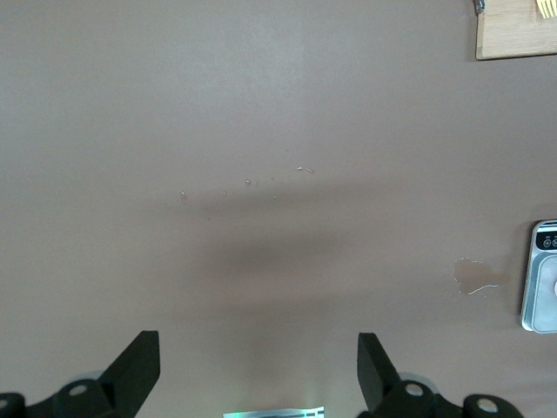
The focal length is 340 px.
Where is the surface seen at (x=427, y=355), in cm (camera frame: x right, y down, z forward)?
(27.1, 26.4, 61.9)

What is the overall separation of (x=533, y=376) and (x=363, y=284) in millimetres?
393

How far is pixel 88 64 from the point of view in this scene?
1.562 feet

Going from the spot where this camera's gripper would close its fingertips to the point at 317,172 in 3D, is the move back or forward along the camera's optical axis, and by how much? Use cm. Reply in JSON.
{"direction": "forward", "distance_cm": 36.2}

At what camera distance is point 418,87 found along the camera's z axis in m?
0.498

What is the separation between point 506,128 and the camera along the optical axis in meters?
0.517

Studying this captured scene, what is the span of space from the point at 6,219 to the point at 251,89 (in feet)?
1.434

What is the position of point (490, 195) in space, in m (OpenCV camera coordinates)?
(0.340, -0.028, 0.544)

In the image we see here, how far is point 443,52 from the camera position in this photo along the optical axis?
1.595ft

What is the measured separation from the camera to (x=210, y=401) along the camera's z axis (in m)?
0.631

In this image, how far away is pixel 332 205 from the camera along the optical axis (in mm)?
541

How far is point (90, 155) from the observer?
0.509 meters

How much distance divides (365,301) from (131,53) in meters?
0.534

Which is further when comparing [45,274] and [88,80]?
[45,274]

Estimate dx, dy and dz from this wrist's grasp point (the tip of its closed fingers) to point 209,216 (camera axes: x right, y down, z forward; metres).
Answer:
(-0.104, -0.056, 0.375)

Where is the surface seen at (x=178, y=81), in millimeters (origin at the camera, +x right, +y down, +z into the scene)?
(-148, -190, 486)

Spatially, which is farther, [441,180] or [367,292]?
[367,292]

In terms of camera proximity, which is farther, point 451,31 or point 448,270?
point 448,270

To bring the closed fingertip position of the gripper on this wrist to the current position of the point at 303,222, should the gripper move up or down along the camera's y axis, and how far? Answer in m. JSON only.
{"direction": "up", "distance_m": 0.047}

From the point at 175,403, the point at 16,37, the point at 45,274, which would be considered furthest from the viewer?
the point at 175,403

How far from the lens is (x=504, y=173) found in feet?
1.756

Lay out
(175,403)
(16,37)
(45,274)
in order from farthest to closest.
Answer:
(175,403), (45,274), (16,37)

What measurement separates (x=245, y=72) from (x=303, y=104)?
94 millimetres

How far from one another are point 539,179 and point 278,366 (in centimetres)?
54.3

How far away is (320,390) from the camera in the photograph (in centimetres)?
63.2

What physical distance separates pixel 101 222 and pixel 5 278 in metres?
0.195

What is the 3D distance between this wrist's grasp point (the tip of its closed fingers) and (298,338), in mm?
468
